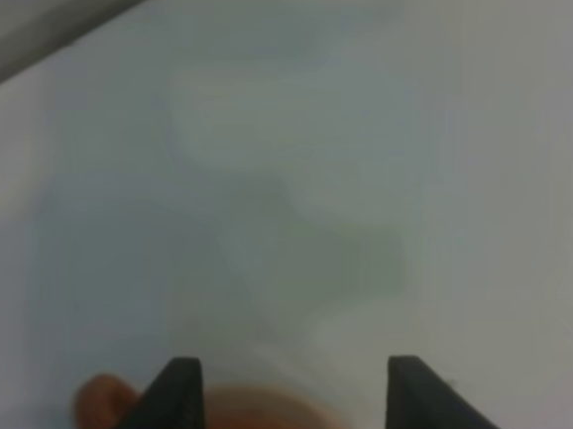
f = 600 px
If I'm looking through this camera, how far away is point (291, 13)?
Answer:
251 millimeters.
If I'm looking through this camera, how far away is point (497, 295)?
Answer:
234 millimeters.
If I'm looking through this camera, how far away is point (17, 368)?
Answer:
229 millimeters.
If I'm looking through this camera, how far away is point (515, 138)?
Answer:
243 millimeters.
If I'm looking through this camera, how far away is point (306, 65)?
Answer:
248 millimeters.
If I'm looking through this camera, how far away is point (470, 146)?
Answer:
242 millimeters.
